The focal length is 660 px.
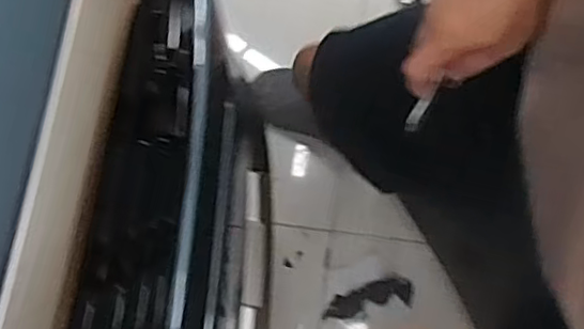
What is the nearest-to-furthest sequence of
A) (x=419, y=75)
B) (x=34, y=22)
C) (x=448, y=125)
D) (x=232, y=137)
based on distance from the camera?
(x=419, y=75), (x=448, y=125), (x=232, y=137), (x=34, y=22)

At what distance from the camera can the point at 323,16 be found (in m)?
1.455

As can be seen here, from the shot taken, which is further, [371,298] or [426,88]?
[371,298]

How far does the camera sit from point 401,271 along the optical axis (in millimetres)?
1110

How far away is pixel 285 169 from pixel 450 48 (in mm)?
758

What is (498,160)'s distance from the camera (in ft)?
2.289

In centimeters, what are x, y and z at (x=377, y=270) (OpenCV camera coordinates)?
(14.4, 18.0, 111.3)

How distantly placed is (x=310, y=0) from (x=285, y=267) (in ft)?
2.022

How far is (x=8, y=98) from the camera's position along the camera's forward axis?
43.24 inches

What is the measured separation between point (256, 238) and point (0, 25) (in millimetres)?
553

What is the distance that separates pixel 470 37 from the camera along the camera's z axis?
1.488ft

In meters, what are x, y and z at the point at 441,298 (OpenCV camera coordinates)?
(0.249, 0.224, 1.091)

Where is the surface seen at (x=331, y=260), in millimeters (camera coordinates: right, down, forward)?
(67, 163, 1123)

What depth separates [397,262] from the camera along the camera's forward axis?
1121mm

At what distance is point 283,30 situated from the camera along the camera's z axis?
148.0cm

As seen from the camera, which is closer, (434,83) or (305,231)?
(434,83)

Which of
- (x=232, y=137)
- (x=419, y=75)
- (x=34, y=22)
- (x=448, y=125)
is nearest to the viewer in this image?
(x=419, y=75)

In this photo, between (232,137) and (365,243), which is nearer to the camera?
(232,137)

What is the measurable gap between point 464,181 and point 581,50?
0.329 meters

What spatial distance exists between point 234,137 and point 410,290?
0.420m

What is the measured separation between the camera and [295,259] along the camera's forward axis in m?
1.131

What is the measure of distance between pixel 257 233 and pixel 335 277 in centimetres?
28.6

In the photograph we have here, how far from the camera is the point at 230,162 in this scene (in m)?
0.882
